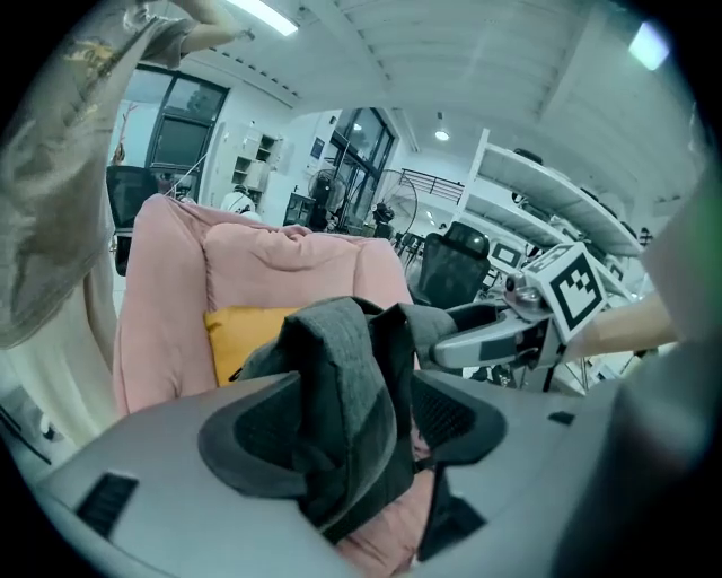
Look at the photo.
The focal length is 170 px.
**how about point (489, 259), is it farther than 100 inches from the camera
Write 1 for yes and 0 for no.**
0

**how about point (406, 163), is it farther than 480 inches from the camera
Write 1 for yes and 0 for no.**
0

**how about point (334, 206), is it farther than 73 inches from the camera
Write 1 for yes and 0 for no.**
1

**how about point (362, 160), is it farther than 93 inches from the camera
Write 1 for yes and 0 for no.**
1

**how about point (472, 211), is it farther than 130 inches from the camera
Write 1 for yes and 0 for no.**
0

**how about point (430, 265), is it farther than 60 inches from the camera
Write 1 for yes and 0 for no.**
0

